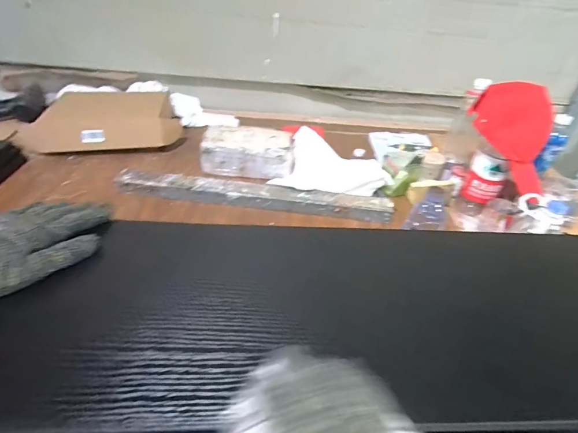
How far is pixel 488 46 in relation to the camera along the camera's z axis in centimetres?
119.0

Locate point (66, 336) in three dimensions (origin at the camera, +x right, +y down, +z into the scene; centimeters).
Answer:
(-23.6, 12.7, 37.1)

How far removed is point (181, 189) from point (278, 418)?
0.691 metres

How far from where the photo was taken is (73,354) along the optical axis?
37.8cm

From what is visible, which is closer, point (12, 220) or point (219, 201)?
point (12, 220)

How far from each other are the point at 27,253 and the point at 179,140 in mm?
816

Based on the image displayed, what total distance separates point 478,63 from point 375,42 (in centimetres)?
38.8

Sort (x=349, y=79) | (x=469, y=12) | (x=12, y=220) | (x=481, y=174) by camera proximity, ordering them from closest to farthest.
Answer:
(x=12, y=220) → (x=481, y=174) → (x=469, y=12) → (x=349, y=79)

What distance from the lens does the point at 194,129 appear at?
3.896 ft

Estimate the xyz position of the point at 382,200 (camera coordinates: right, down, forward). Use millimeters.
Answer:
(234, -40, 834)

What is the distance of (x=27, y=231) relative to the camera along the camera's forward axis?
345mm

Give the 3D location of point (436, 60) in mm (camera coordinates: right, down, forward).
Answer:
(562, -594, 1270)

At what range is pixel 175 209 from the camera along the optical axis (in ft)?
2.780

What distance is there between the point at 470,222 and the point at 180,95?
3.936 ft

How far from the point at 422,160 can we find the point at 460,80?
59.5 centimetres

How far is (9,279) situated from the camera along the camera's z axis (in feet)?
1.047

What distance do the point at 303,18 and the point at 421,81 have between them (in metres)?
0.516

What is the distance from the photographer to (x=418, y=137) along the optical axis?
4.098 ft

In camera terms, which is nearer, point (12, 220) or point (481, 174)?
point (12, 220)

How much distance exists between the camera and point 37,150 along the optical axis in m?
1.005

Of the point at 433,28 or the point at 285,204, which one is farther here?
the point at 433,28

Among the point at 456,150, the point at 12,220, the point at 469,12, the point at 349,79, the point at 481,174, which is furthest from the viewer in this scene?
the point at 349,79

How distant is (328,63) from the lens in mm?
1373
